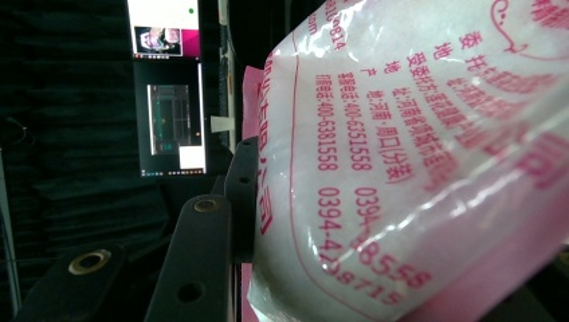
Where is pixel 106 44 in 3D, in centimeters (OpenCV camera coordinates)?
(-154.4, -101.1, 250.9)

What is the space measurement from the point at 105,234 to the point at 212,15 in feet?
7.14

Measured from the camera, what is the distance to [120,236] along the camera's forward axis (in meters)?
2.73

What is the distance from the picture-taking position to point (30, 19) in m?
2.41

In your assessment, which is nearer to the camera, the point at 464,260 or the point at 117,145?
the point at 464,260

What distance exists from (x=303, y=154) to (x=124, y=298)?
5.6 centimetres

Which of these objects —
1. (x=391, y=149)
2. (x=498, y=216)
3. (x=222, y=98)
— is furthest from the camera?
(x=222, y=98)

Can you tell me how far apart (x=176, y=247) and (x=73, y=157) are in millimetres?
3144

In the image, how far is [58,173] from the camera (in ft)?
8.50

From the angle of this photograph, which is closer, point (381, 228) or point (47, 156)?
point (381, 228)

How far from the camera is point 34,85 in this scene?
247.4 centimetres

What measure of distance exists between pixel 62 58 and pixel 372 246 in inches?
126.54

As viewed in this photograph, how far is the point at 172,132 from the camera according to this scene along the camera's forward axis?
6.941 ft

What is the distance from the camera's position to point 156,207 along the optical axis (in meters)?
2.75

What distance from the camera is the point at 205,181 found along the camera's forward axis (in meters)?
2.29

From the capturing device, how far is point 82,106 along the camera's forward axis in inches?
100.39

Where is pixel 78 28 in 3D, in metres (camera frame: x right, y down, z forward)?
(-1.757, -1.131, 2.463)

